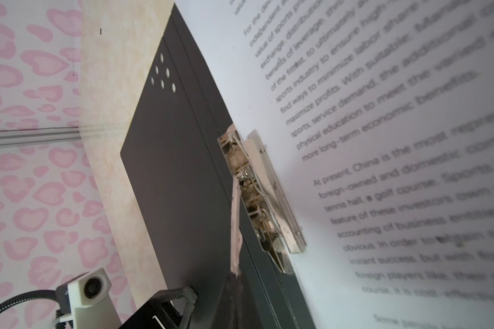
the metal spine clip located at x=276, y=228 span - 3.5 in
